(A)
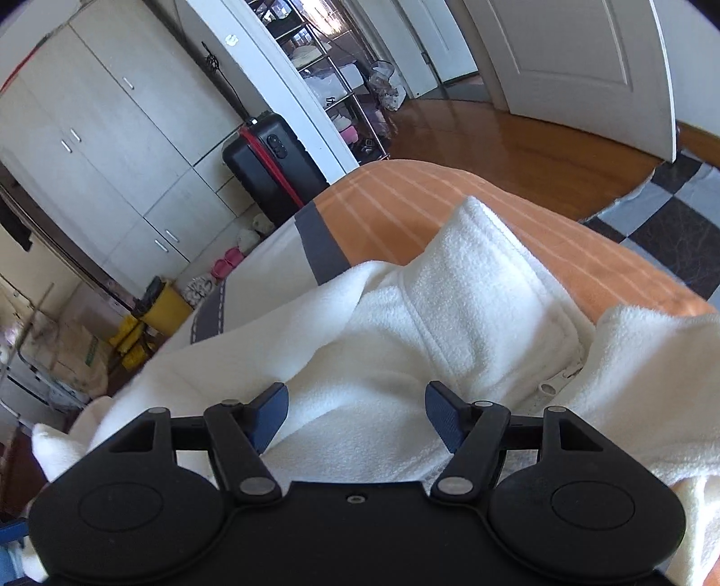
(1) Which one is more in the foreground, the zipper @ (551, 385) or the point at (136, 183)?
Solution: the zipper @ (551, 385)
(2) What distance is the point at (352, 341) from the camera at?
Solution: approx. 8 inches
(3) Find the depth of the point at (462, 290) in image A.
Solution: approx. 6 inches
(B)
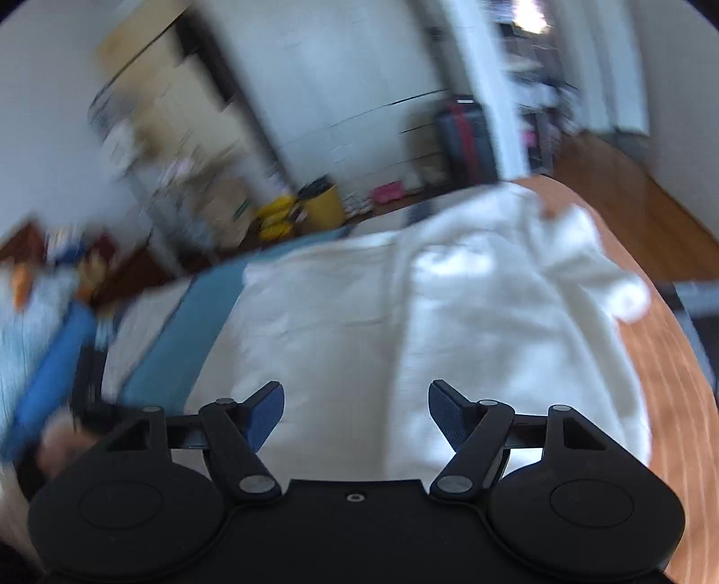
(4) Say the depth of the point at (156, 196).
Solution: approx. 55 inches
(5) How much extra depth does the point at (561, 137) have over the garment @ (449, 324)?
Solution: approx. 56 inches
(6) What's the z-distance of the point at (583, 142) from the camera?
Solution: approx. 64 inches
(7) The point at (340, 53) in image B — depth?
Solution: approx. 56 inches
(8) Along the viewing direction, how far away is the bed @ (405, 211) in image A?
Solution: approx. 12 inches
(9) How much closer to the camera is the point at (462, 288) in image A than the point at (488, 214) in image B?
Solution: 13 inches
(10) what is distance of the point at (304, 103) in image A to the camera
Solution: approx. 37 inches
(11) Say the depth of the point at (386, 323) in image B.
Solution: approx. 17 inches
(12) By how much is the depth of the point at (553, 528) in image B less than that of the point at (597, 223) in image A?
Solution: 25 inches
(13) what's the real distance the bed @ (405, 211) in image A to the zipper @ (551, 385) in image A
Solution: approx. 8 inches
